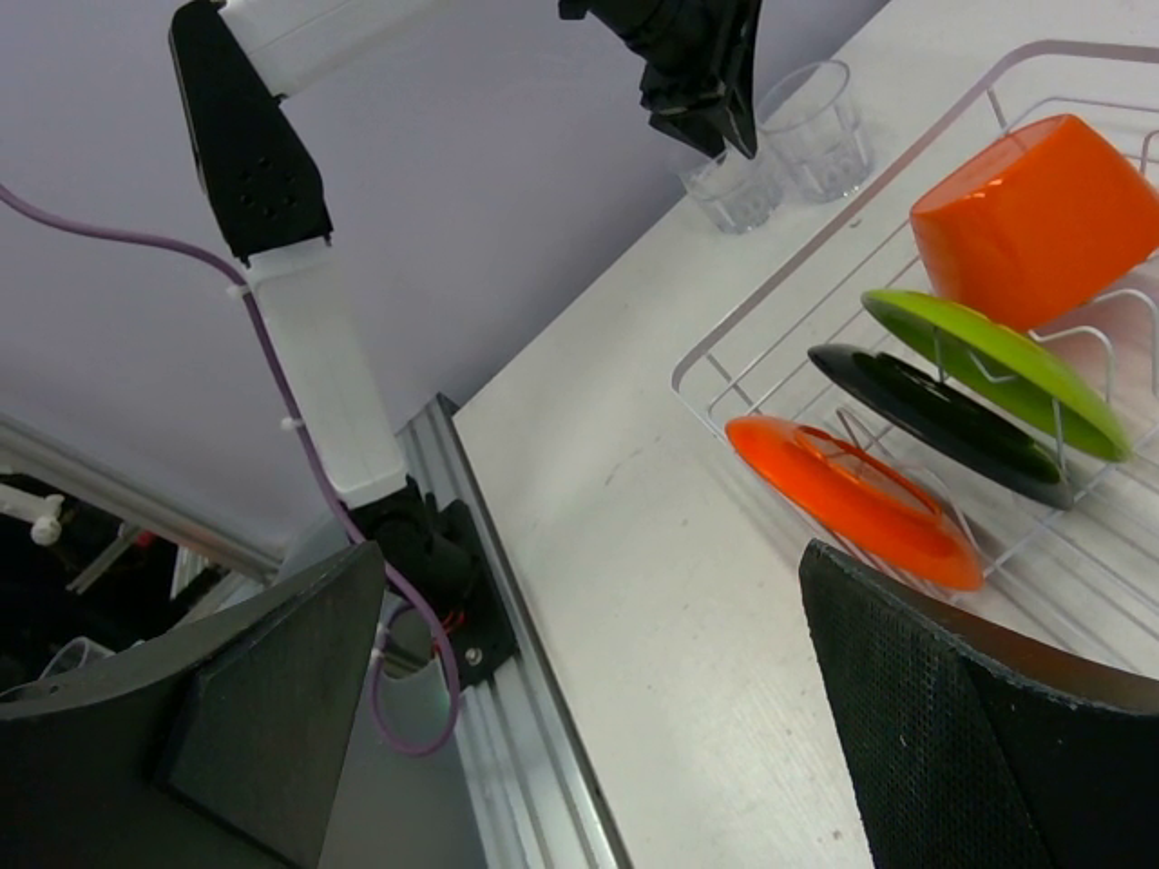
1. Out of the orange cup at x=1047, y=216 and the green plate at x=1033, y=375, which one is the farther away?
the orange cup
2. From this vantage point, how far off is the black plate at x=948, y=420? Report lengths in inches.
12.5 in
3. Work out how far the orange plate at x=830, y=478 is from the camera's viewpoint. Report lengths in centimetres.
33.0 cm
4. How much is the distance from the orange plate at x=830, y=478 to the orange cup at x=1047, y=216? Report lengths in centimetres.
17.2 cm
